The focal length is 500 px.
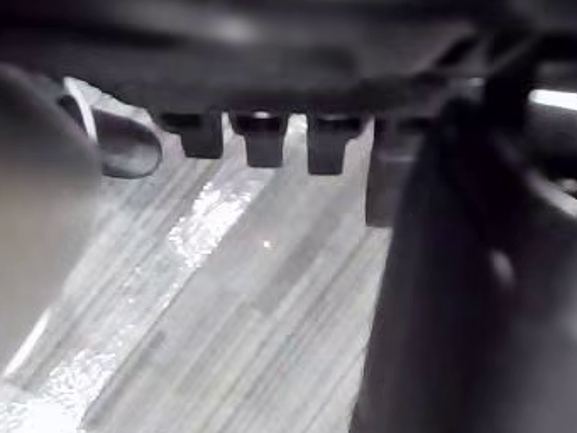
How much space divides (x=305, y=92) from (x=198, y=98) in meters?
0.018

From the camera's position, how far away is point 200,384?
2.238 ft

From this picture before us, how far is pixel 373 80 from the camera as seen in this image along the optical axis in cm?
6.5

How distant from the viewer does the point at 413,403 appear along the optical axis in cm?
6.2

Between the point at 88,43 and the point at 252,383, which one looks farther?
the point at 252,383

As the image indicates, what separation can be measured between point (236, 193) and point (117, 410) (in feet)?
1.017

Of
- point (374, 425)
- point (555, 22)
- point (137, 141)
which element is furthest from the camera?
point (137, 141)

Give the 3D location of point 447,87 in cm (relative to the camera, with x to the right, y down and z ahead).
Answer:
(2.0, -1.6, 6.3)

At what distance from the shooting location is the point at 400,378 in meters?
0.065

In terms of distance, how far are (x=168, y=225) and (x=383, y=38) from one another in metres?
0.601

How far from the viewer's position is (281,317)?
696 mm

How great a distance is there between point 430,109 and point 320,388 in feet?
2.342

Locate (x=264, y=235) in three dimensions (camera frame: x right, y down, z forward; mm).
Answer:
(-31, 25, 665)

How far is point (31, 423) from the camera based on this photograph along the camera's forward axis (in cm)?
63.0

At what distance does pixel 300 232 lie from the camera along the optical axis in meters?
0.678

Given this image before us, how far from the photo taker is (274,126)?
0.112 metres

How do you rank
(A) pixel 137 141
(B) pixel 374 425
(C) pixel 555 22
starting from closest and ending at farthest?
(C) pixel 555 22 < (B) pixel 374 425 < (A) pixel 137 141

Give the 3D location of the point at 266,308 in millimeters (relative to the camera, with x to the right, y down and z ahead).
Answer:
(-29, 124, 688)

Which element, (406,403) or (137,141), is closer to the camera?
(406,403)

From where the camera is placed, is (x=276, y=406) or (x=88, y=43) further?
(x=276, y=406)

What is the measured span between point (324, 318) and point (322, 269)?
7.2 centimetres

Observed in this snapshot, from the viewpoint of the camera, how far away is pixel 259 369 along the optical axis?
0.704m
